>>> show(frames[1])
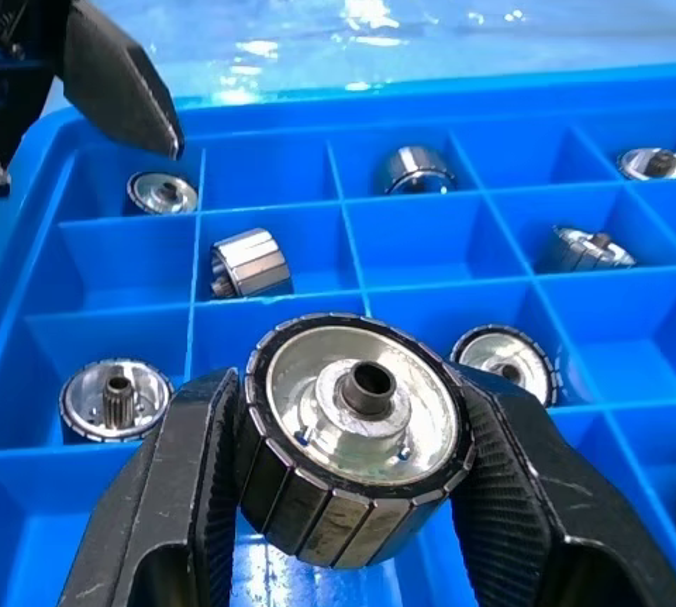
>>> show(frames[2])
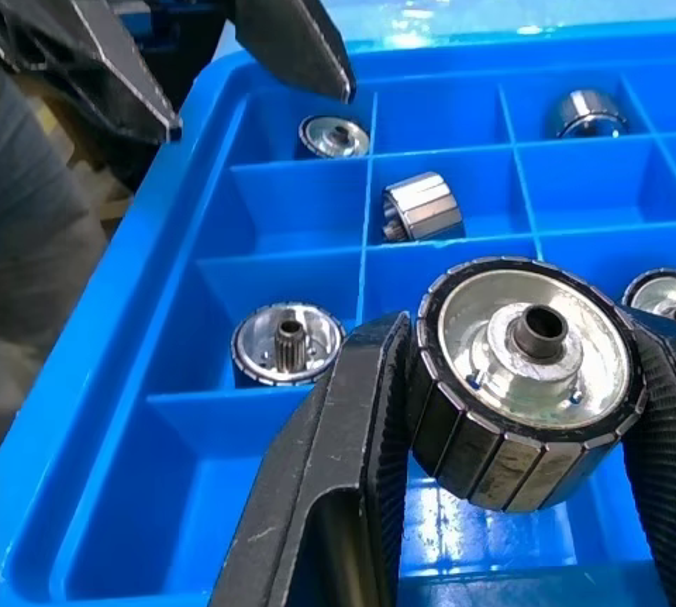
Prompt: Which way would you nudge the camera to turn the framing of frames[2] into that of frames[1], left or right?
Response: Right.

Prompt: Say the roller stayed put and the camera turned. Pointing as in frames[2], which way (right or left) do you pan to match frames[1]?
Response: Right.

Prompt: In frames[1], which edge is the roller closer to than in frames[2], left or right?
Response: Left.

